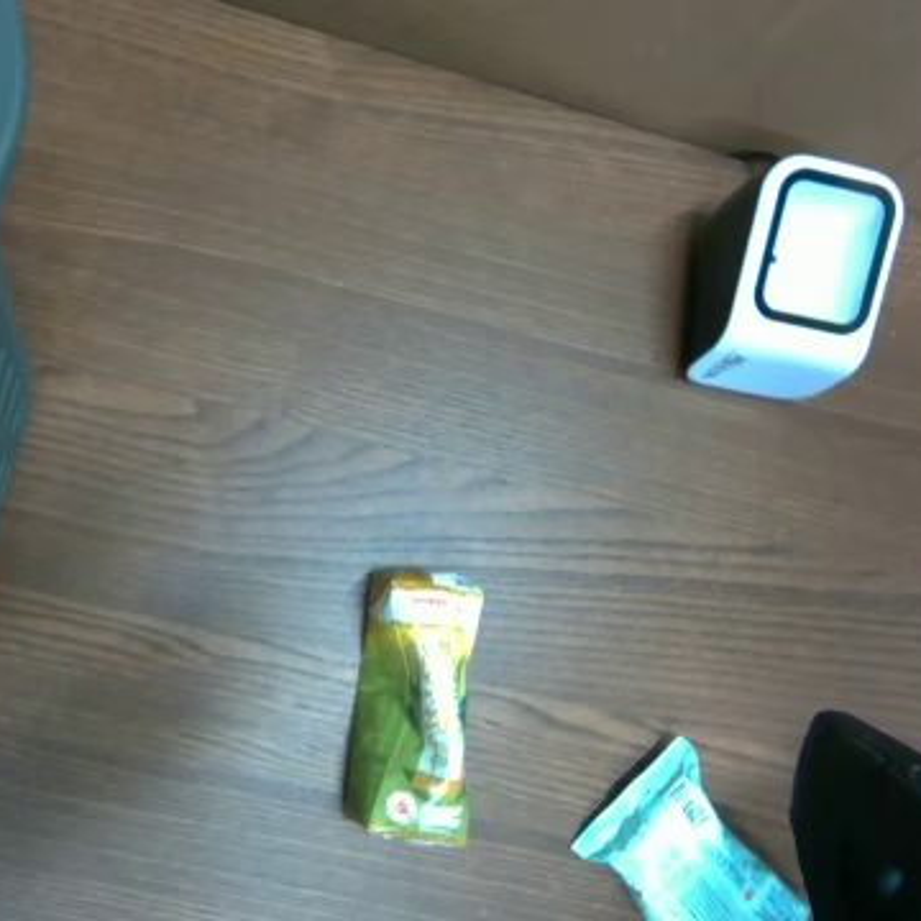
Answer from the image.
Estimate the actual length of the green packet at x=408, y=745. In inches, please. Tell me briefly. From one end to the other, the green packet at x=408, y=745 is roughly 5.1 inches.
